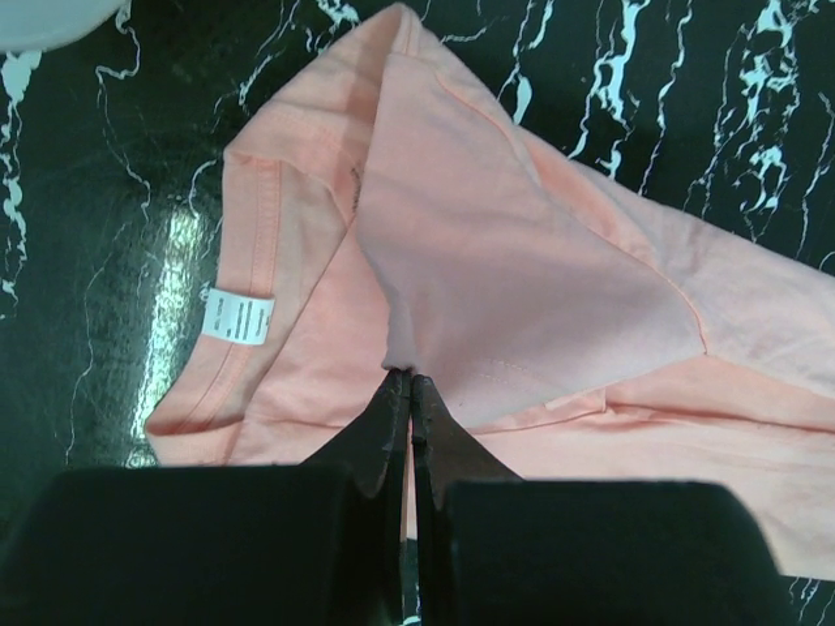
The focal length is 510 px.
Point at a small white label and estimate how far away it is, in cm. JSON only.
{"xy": [236, 318], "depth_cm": 26.0}
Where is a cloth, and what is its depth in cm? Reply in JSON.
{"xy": [604, 335], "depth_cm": 26.7}
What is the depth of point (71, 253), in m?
0.24
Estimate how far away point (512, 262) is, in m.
0.25
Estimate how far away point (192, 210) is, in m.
0.25
